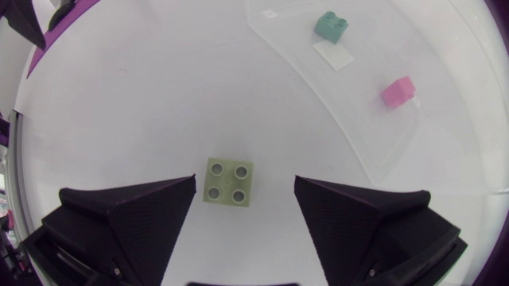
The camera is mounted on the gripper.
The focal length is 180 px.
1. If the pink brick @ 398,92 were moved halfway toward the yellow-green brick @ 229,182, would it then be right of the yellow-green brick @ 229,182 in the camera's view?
Yes.
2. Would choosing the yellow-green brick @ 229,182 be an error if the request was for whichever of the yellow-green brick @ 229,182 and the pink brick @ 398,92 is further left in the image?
No.
